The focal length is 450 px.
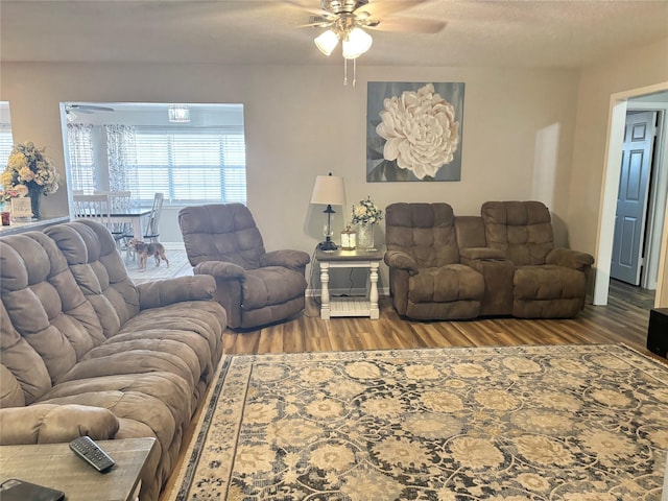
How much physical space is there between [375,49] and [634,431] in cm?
340

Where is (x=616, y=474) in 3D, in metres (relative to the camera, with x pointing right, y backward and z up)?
(1.27, -2.02, -1.01)

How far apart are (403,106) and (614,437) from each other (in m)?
3.53

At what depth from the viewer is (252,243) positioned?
443 centimetres

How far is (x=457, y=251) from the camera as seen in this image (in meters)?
4.64

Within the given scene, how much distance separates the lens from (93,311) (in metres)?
2.51

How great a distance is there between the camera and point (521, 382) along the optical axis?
2.90 meters

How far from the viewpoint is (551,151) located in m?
4.98

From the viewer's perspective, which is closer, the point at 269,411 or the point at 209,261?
the point at 269,411

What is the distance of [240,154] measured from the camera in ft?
26.6

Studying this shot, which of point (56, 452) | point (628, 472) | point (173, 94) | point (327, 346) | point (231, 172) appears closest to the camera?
point (56, 452)

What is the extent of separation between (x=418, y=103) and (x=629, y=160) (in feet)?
9.28

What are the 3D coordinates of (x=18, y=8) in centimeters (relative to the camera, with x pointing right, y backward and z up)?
(-206, -293, 158)

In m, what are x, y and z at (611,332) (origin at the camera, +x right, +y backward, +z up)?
(2.39, -3.87, -0.71)

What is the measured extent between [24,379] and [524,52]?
4458mm

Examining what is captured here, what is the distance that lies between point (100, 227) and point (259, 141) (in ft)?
7.14

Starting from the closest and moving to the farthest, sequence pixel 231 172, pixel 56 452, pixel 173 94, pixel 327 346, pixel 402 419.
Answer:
pixel 56 452 → pixel 402 419 → pixel 327 346 → pixel 173 94 → pixel 231 172

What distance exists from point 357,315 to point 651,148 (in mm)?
3950

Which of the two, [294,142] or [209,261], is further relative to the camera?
[294,142]

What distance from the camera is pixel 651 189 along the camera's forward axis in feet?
17.1

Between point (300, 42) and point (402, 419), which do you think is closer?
point (402, 419)

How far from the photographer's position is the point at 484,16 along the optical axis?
123 inches

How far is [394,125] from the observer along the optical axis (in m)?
4.74
